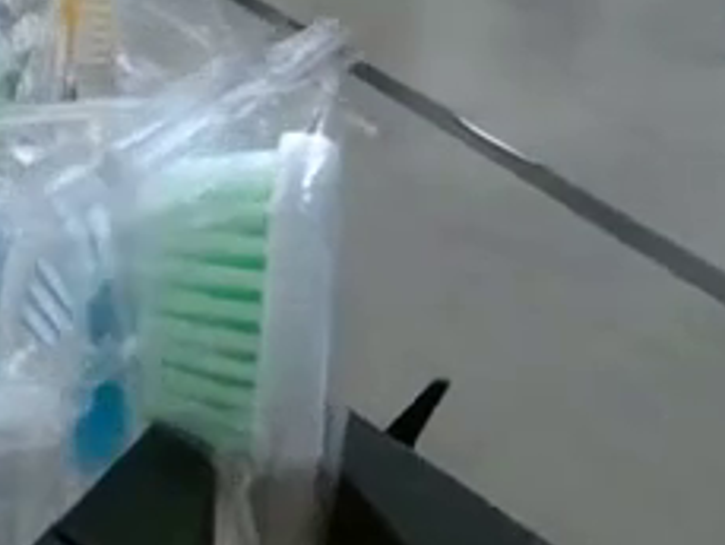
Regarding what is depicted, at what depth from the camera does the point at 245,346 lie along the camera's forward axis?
0.09m

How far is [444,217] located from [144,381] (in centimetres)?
205.3

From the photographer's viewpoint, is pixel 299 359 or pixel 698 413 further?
pixel 698 413

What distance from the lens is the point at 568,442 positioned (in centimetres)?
163.2

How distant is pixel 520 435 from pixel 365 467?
5.182 ft

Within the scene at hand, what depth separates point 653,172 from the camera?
2.36 metres

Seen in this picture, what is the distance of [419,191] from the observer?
221.8 centimetres

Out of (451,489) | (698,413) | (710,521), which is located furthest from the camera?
(698,413)

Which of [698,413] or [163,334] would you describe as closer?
[163,334]

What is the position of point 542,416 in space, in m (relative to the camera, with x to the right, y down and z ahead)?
(0.268, 0.223, 1.674)

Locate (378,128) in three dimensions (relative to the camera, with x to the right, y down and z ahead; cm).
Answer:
(2.6, -33.6, 245.7)

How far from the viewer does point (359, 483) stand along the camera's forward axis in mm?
87

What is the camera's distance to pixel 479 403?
1682 mm

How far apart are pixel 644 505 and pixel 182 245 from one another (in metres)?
1.53

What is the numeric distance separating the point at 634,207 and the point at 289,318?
2.21 meters

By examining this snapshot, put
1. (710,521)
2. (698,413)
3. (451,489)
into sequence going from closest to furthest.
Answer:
(451,489), (710,521), (698,413)

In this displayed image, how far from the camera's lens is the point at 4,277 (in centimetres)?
9.8

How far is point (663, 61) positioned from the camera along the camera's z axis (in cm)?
284.9

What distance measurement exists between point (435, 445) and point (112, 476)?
153.7 cm

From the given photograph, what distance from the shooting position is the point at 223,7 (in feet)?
9.91

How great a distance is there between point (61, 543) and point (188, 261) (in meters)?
0.03

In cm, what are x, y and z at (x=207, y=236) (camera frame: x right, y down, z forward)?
(-1.4, -0.3, 9.0)
